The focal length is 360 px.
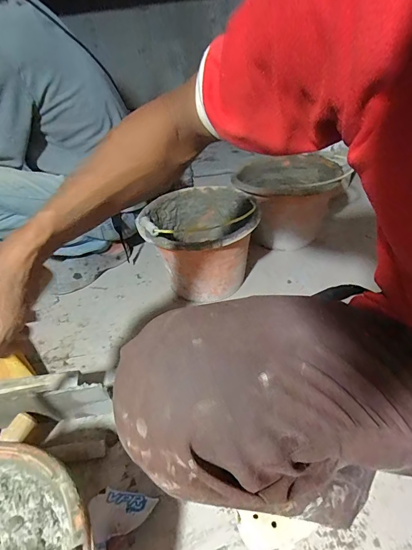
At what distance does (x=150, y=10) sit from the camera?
174.9 cm

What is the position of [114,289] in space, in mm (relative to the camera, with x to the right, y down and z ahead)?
(-238, 38, 924)

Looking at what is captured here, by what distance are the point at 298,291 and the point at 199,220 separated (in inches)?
12.57

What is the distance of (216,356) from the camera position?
0.680ft

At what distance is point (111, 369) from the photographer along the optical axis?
72.4cm

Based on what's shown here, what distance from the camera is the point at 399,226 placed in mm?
251

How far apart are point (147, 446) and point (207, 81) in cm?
29.2

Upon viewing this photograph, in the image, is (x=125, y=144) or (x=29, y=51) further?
(x=29, y=51)

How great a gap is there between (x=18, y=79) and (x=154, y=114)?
469 millimetres

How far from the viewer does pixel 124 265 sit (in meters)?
1.013

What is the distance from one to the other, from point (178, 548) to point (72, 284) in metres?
0.655

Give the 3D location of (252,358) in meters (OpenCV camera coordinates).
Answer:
(0.028, 0.050, 0.215)

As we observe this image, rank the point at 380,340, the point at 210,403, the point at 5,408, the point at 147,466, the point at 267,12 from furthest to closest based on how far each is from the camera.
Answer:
the point at 5,408
the point at 380,340
the point at 267,12
the point at 147,466
the point at 210,403

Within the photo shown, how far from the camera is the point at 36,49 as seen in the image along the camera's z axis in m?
0.748

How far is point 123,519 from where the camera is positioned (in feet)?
1.624

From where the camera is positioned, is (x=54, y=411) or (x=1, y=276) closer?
(x=1, y=276)

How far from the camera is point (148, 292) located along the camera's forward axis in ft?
2.971

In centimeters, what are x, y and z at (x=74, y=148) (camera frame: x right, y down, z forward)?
(-31.4, -30.2, 84.8)

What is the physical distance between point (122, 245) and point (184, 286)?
28.8 centimetres

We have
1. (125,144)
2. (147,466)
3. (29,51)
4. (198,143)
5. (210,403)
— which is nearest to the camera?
(210,403)

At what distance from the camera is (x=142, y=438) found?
0.207 meters

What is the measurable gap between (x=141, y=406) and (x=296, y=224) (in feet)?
2.635

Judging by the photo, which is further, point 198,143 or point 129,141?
point 198,143
